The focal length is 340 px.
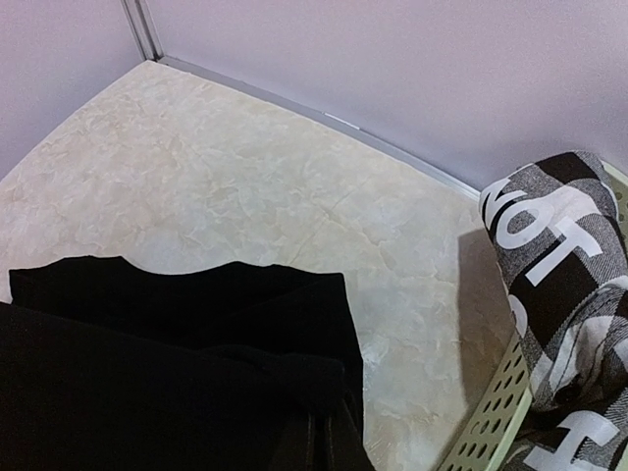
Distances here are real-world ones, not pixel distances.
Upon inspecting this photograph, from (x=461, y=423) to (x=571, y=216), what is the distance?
0.14 metres

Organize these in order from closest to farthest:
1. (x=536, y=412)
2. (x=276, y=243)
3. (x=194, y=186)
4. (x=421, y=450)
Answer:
(x=536, y=412) < (x=421, y=450) < (x=276, y=243) < (x=194, y=186)

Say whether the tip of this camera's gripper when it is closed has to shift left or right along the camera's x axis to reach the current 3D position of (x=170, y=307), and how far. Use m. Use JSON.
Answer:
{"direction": "left", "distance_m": 0.109}

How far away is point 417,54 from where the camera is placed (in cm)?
23.4

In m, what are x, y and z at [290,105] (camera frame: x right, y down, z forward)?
(-0.028, -0.143, 0.355)

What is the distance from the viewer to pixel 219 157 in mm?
314

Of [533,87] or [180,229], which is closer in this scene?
[533,87]

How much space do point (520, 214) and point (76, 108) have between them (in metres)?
0.60

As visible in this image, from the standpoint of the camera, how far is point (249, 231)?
26.7 centimetres

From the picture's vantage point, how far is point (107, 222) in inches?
10.98

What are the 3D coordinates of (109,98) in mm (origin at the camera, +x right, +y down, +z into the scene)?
(-301, -198, 398)

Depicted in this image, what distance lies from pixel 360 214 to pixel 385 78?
125 mm

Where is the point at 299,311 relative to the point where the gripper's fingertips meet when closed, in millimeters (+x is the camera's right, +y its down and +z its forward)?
(-12, -2, 123)

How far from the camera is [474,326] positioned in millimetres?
216

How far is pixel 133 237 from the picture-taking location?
0.27m

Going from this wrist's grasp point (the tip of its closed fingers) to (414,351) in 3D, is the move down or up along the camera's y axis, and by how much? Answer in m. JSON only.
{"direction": "down", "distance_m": 0.027}

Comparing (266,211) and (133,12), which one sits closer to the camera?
(266,211)

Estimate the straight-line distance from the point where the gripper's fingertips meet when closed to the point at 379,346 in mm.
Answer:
129

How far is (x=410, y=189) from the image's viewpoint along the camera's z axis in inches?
11.12

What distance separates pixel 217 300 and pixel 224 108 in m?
0.23

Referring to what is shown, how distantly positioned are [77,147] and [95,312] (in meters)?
0.25

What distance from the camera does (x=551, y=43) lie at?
0.16 meters

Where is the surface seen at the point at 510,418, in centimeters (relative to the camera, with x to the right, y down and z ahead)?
(8.9, 8.4, 11.9)

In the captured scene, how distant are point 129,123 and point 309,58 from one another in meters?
0.24

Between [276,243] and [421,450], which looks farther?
[276,243]

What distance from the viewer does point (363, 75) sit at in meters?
0.28

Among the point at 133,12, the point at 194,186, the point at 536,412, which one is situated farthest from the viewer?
the point at 133,12
